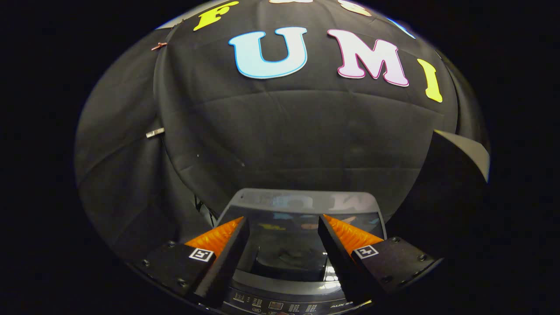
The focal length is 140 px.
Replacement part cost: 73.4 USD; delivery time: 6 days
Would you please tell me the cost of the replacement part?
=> The replacement part costs 73.4 USD.
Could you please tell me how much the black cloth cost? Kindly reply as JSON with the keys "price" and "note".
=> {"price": null, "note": "The photo can't show what the black cloth cost."}
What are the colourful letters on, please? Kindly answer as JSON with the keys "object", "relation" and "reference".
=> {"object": "colourful letters", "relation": "on", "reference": "black cloth"}
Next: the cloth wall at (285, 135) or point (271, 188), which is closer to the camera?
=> The cloth wall at (285, 135)
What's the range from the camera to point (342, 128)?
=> About 51.6 cm
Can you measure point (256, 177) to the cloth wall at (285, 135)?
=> About 27.6 cm
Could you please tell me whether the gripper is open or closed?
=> It is open.
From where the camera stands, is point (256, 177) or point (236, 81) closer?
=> Point (236, 81)
